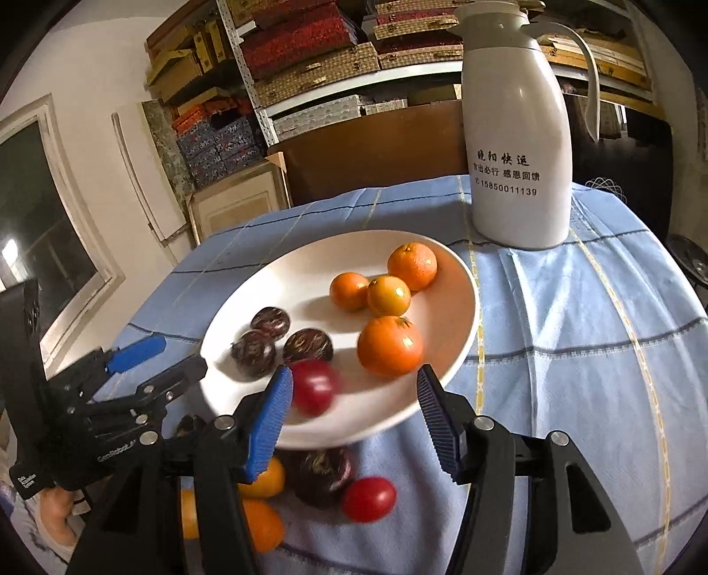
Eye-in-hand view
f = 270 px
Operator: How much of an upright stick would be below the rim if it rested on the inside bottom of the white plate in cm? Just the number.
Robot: 3.3
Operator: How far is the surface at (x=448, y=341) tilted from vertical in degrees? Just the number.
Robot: 47
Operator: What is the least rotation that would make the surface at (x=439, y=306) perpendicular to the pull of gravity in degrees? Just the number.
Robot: 30
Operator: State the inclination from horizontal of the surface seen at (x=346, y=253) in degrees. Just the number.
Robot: 37
